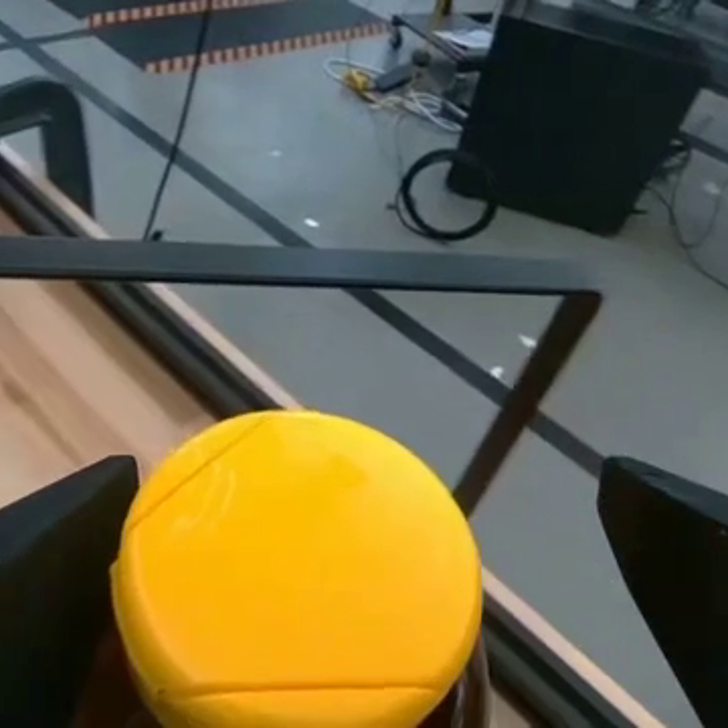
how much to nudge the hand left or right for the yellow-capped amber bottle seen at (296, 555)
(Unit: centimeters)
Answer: 1.3 centimeters to the left to line up with the yellow-capped amber bottle seen at (296, 555).
